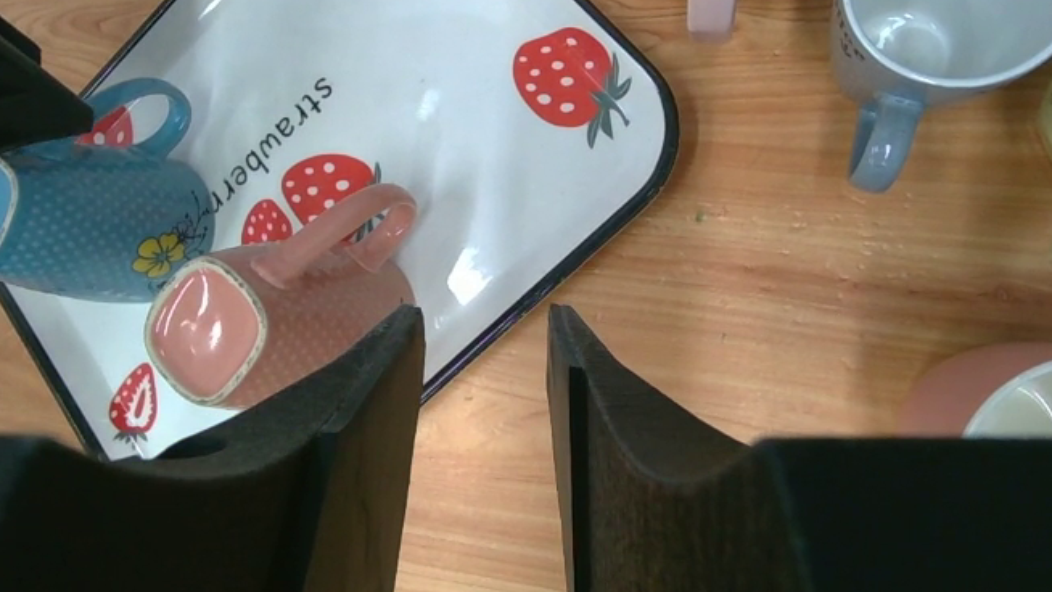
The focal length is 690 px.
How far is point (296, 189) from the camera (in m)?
0.368
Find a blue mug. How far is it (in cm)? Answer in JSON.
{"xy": [69, 217], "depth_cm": 30.4}
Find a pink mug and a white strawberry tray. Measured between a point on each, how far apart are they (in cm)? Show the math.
Pink mug: pixel (264, 306), depth ≈ 25.0 cm
White strawberry tray: pixel (378, 41), depth ≈ 36.1 cm
Gap in the image plane ≈ 12.8 cm
Depth gap = 36.1 - 25.0 = 11.1 cm
Distance = √(gap in the image plane² + depth gap²) = √(12.8² + 11.1²) = 16.9 cm
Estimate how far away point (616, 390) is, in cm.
9.5
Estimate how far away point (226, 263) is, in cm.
25.6
